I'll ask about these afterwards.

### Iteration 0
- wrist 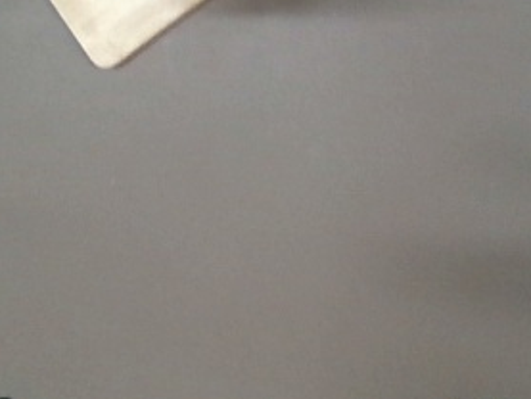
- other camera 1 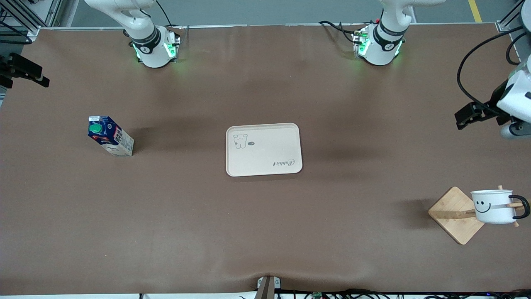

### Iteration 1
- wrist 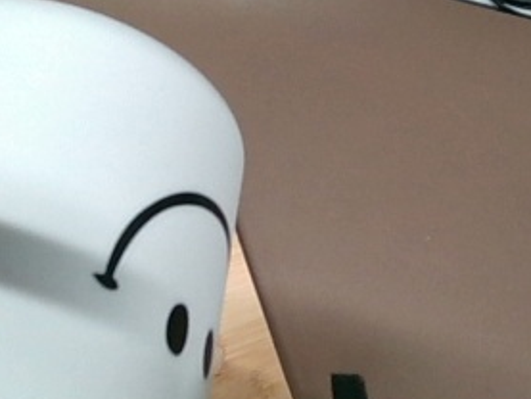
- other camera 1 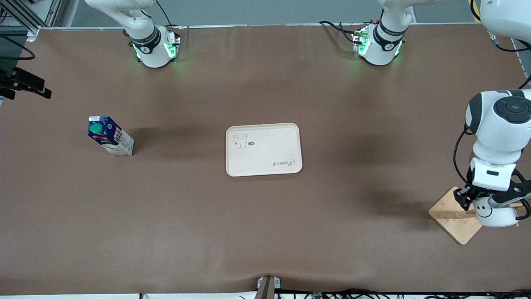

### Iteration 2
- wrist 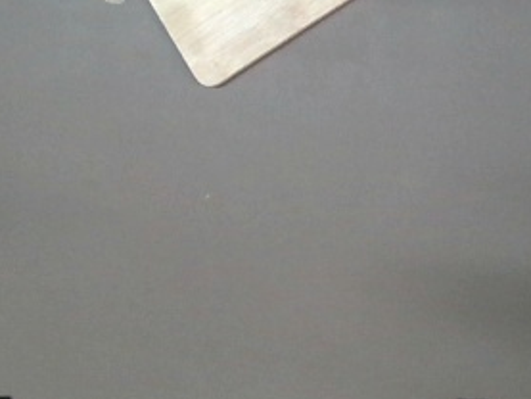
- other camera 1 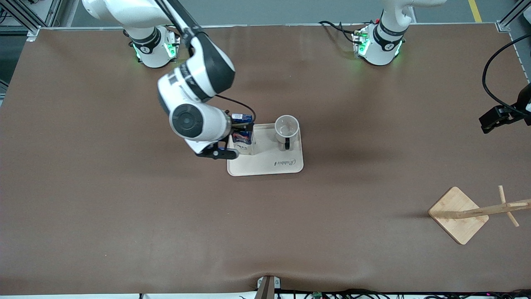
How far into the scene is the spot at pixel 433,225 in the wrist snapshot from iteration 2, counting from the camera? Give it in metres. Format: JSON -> {"result_m": 0.580}
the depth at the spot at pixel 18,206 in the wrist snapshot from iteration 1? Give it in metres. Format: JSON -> {"result_m": 0.111}
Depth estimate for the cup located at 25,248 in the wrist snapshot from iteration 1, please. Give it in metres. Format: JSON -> {"result_m": 0.110}
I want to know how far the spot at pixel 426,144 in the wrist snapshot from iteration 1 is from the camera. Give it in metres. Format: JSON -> {"result_m": 0.416}
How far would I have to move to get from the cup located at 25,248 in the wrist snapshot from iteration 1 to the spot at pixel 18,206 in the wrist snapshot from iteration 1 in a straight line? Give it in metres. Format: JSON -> {"result_m": 0.006}
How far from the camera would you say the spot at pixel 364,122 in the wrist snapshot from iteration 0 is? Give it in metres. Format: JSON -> {"result_m": 0.560}
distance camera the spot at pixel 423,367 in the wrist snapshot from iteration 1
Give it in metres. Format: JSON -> {"result_m": 0.381}
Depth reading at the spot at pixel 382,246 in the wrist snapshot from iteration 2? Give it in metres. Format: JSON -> {"result_m": 0.591}
